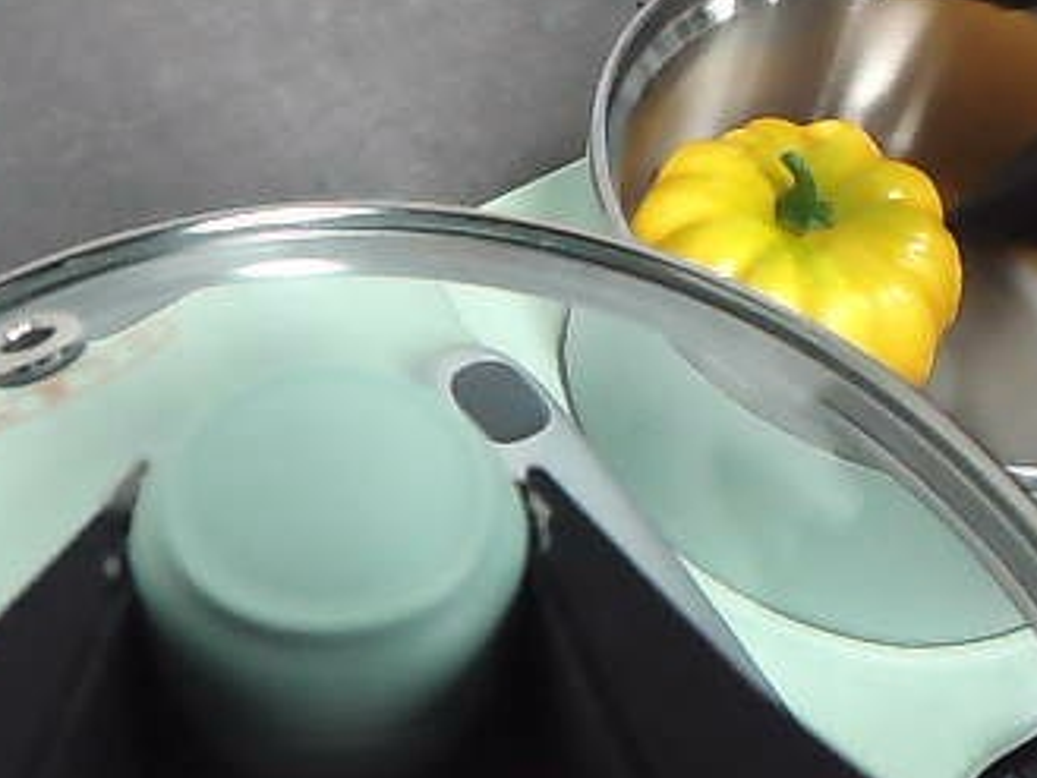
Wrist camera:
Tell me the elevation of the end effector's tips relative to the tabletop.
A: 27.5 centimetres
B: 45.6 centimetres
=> A: 27.5 centimetres
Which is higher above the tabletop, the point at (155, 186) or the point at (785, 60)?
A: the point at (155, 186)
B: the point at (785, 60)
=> B: the point at (785, 60)
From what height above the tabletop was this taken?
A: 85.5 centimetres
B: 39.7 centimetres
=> B: 39.7 centimetres
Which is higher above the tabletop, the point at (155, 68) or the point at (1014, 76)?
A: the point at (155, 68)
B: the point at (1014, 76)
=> B: the point at (1014, 76)
